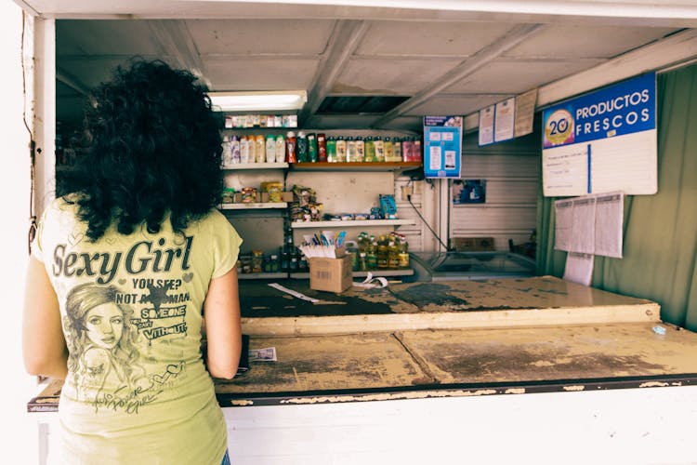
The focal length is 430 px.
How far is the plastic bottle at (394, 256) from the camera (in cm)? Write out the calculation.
Opposite edges: (393, 241), (393, 268)
True size: about 31.6 cm
Apparent size = 268 - 241 = 27 px
Distance = focal length * true size / apparent size = 430 * 31.6 / 27 = 503.3 cm
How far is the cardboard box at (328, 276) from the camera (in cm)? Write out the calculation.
Opposite edges: (309, 274), (352, 274)
True size: about 29.5 cm
Apparent size = 352 - 309 = 43 px
Distance = focal length * true size / apparent size = 430 * 29.5 / 43 = 295.0 cm
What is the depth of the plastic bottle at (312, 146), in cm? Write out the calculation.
Opposite edges: (311, 133), (312, 162)
True size: about 30.9 cm
Apparent size = sqrt((312 - 311)^2 + (162 - 133)^2) = 29 px
Distance = focal length * true size / apparent size = 430 * 30.9 / 29 = 458.2 cm
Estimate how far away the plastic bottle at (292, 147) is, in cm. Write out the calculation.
Opposite edges: (291, 131), (291, 163)
True size: about 33.1 cm
Apparent size = 163 - 131 = 32 px
Distance = focal length * true size / apparent size = 430 * 33.1 / 32 = 444.8 cm
